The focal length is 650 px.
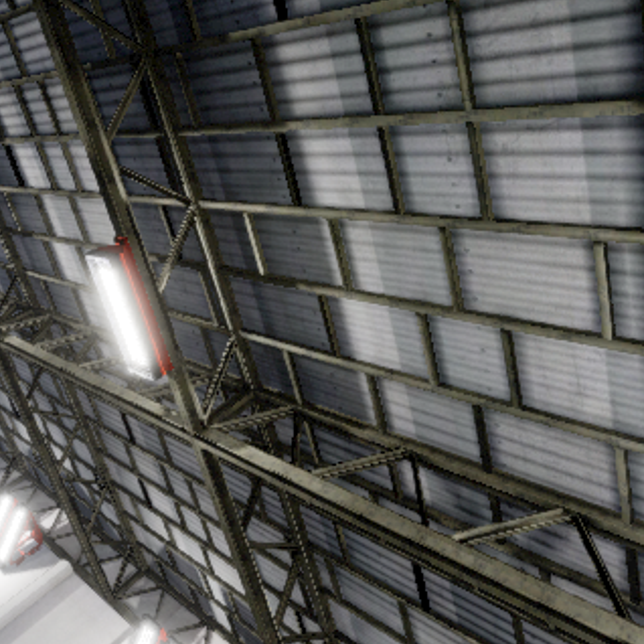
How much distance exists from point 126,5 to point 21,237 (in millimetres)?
7843

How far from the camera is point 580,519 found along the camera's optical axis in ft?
20.0

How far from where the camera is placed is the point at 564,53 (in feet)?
13.8

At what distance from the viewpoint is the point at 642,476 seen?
5620mm

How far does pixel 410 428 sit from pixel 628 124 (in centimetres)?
439

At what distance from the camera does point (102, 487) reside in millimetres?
17951

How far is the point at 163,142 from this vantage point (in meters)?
8.28

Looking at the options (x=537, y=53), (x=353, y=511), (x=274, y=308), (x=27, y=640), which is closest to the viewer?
(x=537, y=53)

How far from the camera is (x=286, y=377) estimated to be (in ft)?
29.4

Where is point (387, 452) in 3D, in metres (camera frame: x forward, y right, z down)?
(7.57, 0.77, 1.40)

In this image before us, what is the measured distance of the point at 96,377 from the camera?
11.1 metres

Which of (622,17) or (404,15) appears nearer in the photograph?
(622,17)

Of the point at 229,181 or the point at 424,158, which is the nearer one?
the point at 424,158

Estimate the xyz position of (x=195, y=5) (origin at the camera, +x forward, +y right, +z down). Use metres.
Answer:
(6.60, -1.35, -3.41)

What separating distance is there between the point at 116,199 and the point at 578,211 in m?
5.14

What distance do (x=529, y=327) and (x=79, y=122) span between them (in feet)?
17.1

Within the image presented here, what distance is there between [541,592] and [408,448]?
2.23 metres

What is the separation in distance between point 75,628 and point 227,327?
458 inches

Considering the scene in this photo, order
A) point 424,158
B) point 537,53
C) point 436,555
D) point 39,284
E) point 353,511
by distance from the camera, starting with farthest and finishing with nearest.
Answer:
1. point 39,284
2. point 353,511
3. point 436,555
4. point 424,158
5. point 537,53

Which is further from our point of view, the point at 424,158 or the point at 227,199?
the point at 227,199

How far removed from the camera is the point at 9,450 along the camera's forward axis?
78.6ft

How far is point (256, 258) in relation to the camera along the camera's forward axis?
7.97 meters

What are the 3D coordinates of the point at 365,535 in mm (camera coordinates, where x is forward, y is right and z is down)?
(9334, 632, 2794)
